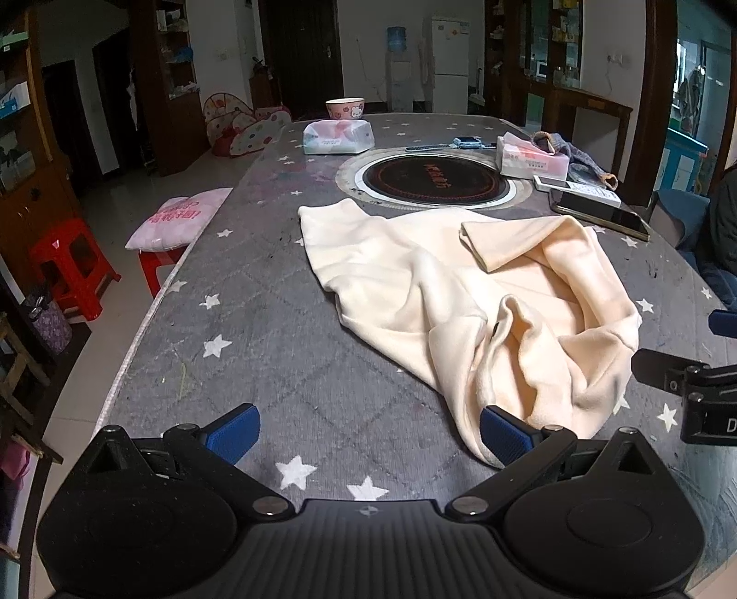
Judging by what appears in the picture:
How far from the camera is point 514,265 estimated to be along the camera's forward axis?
1.007 feet

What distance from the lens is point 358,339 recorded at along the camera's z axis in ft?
0.85

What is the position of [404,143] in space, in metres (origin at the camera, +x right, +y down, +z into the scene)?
(0.073, -0.386, 0.656)

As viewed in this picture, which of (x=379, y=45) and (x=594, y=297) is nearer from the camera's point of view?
(x=594, y=297)

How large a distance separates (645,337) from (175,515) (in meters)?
0.35

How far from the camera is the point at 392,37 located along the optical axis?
10.967ft

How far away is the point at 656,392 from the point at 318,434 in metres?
0.26

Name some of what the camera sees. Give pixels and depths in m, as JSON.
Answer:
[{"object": "crumpled cream garment", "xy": [465, 304], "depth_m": 0.219}, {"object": "round black hotplate", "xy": [435, 180], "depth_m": 0.495}, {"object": "bowl", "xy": [346, 108], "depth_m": 0.823}, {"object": "grey star-patterned table", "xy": [258, 332], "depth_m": 0.271}]

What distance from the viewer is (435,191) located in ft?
1.52

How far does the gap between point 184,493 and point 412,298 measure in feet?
0.68

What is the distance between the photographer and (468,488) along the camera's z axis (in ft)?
0.57

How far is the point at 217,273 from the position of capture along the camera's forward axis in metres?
0.34

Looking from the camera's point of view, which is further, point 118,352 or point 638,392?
point 118,352

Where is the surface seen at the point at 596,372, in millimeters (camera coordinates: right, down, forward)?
(138, 29, 175)

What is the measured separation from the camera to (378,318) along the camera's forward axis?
0.25 meters

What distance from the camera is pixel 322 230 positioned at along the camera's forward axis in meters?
0.37

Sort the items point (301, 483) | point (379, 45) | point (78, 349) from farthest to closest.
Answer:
point (379, 45), point (78, 349), point (301, 483)

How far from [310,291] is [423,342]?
4.72 inches
